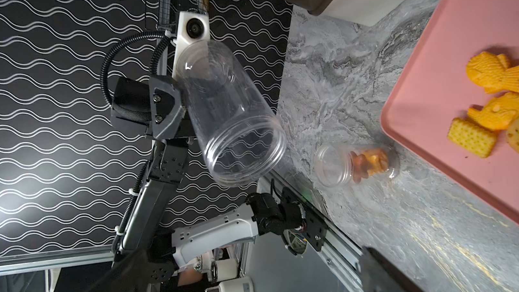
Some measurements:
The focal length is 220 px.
According to the camera on the gripper, do we move up or down to point at the pink tray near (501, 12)?

Judging by the wrist camera, the tool tip reaches alignment with the pink tray by moving up.

how much to nudge the hand left or right for the emptied jar

I need to move sideways to line up with the emptied jar, and the move is 12.8 cm right.

How much left-right adjustment before the fingers are lined up with the pink tray?

I need to move sideways to line up with the pink tray, and the move is 28.9 cm right.

What distance along the pointing axis separates the jaws from the emptied jar?

Only counting the approach direction, the emptied jar is forward of the fingertip plane by 20.9 cm.

